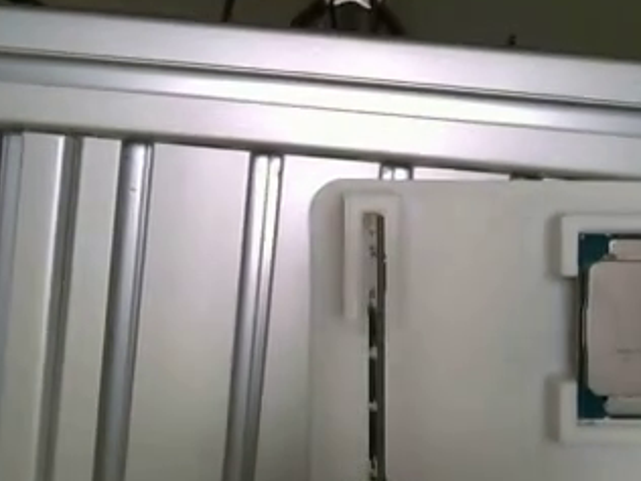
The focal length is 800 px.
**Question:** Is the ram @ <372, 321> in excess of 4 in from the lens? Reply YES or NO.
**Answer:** YES

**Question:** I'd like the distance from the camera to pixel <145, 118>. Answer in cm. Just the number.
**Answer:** 24.3

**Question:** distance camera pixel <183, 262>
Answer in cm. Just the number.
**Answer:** 24.5

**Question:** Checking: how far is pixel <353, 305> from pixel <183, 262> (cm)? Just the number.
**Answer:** 5.9

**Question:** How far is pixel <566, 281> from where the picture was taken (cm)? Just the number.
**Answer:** 23.7

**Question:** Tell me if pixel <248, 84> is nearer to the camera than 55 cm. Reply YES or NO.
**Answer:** YES

